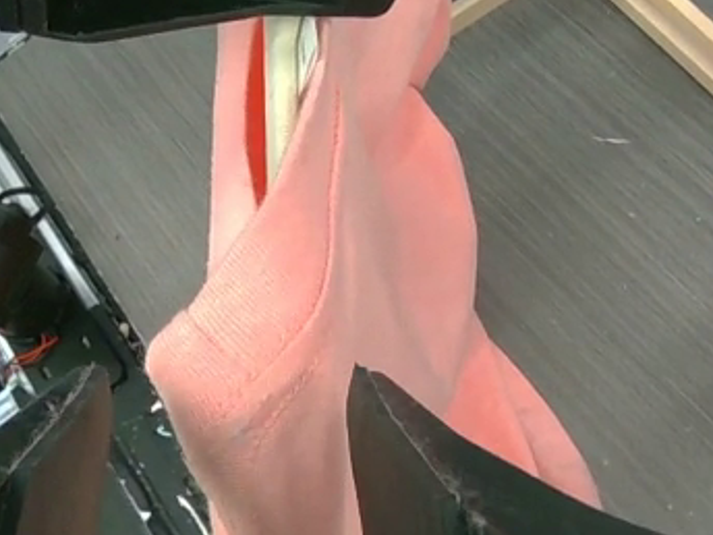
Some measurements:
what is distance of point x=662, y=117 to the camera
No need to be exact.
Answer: 63 cm
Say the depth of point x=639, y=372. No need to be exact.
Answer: 57 cm
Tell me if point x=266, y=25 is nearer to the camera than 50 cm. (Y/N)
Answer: Y
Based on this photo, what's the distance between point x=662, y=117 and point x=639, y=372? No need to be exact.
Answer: 19 cm
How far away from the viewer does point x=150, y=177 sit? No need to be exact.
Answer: 68 cm
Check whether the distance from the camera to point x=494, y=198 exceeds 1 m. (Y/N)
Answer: N
